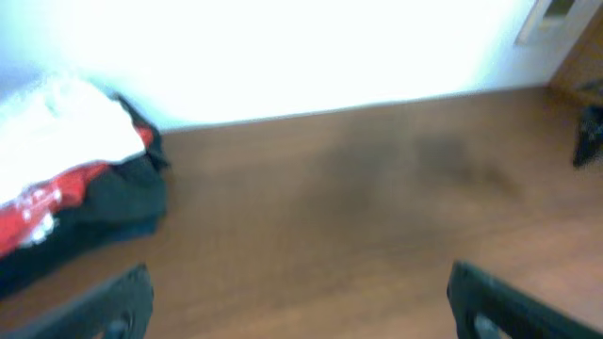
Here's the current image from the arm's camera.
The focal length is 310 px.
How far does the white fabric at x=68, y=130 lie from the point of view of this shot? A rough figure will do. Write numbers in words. three hundred eighty-four millimetres
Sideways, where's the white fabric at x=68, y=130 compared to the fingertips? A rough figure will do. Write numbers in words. two hundred ninety-seven millimetres left
